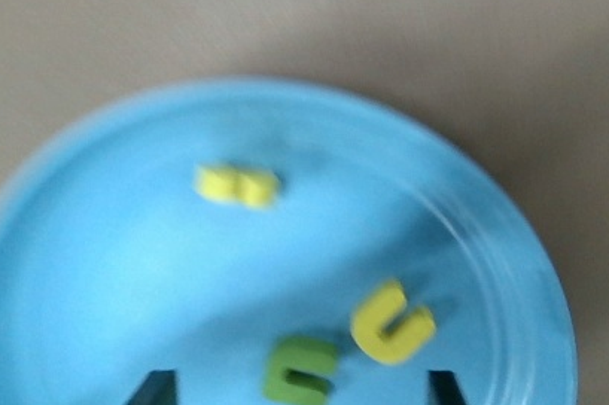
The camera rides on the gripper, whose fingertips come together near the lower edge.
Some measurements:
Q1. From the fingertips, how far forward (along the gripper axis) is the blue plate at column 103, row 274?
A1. 3.8 centimetres

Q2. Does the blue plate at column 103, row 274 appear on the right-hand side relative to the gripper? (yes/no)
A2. No

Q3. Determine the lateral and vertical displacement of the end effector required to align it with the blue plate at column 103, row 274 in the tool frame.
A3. 7.1 centimetres to the left, then 2.5 centimetres up

